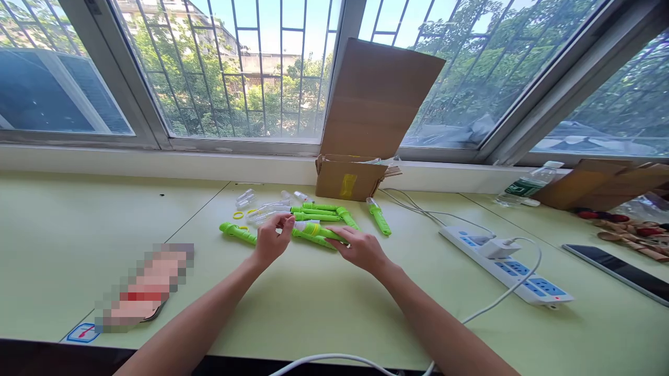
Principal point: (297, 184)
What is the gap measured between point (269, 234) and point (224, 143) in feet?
1.906

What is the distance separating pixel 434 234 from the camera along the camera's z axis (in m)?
0.476

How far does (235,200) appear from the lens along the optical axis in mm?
574

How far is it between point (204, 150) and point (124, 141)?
0.342 metres

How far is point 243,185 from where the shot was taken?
68.5 cm

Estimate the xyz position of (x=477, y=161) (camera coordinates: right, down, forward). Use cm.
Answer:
(80.2, -13.8, 72.9)

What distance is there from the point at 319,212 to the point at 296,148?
372mm

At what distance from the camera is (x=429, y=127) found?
0.895m

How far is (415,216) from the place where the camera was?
54.1 cm

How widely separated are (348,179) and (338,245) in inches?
12.30

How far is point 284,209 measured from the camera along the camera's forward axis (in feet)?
1.663

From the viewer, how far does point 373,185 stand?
22.12 inches

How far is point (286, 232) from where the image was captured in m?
0.318

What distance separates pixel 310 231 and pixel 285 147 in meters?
0.494

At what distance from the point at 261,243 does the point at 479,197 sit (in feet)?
3.068

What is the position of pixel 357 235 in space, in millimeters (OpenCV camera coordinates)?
(114, 129, 311)

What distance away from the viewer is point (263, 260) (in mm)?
293

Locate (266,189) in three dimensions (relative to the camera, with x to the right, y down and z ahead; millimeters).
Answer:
(-118, 27, 622)
